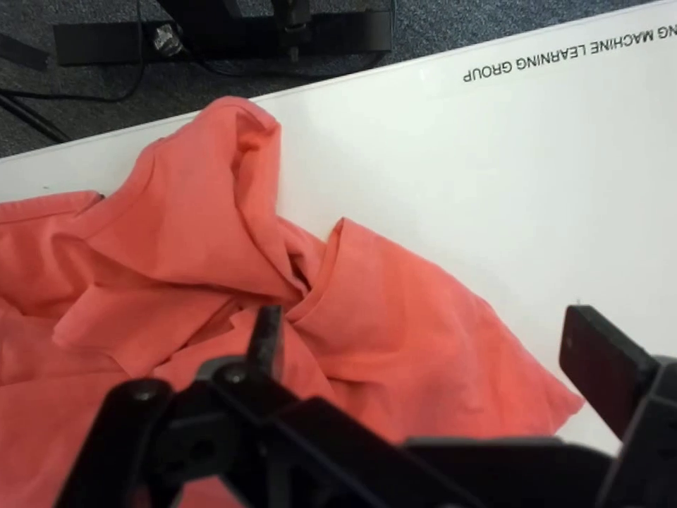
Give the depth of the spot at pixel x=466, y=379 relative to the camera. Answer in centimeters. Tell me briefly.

31.1 cm or so.

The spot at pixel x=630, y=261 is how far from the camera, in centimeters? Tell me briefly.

Somewhere near 34.3 cm.

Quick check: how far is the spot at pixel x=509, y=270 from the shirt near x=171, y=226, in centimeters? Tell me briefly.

Roughly 21.5 cm in a straight line.

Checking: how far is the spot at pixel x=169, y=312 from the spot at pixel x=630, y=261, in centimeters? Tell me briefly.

approx 30.0 cm

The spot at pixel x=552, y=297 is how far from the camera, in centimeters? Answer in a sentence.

I'd estimate 34.6 cm.

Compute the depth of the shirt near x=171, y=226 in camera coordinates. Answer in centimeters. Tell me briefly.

Maybe 30.0 cm.

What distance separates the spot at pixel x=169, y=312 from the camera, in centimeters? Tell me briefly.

About 33.0 cm from the camera.

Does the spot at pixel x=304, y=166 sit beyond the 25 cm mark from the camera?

yes

